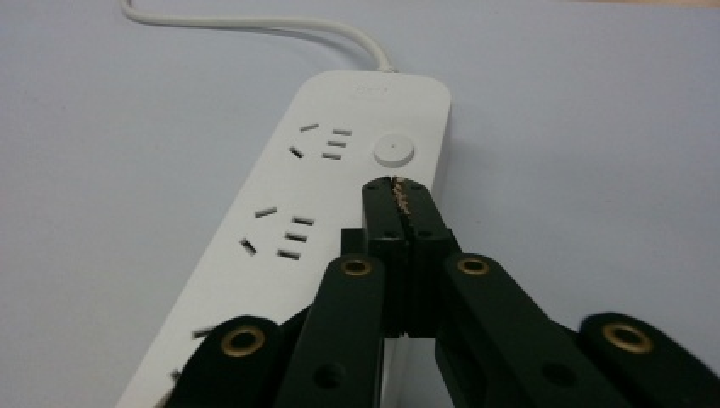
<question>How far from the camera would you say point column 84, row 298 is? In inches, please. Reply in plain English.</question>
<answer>6.0 inches or so.</answer>
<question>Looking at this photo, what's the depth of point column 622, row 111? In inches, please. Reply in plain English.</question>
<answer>I'd estimate 6.8 inches.</answer>
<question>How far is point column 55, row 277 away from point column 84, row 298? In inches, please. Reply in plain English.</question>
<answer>The distance is about 0.8 inches.</answer>
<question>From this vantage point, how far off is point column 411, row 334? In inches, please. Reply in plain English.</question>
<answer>Estimated at 3.1 inches.</answer>
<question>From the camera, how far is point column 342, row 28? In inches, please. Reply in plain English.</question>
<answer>Point column 342, row 28 sits about 8.6 inches away.</answer>
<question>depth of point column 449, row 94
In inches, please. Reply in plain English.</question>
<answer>It's about 5.9 inches away.</answer>
